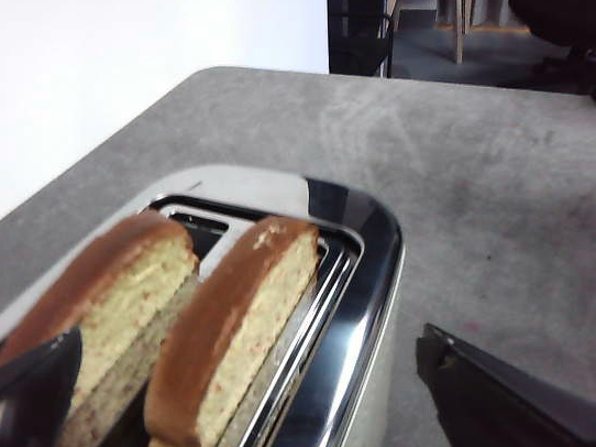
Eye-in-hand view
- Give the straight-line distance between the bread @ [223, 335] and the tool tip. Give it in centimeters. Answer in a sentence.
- From the end effector fingertips to the bread @ [223, 335] it is 2.1 cm.
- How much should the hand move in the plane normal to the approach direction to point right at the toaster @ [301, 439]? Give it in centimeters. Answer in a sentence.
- Aligning the claw with the toaster @ [301, 439] in the tool frame takes 1.6 cm to the right and 4.7 cm down.
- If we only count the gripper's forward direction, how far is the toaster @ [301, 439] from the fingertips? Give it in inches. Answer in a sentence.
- To be level with the toaster @ [301, 439], the gripper must still advance 0.7 in.
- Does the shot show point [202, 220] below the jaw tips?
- No.
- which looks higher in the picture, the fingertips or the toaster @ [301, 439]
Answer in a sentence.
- In the picture, the fingertips appear higher than the toaster @ [301, 439].
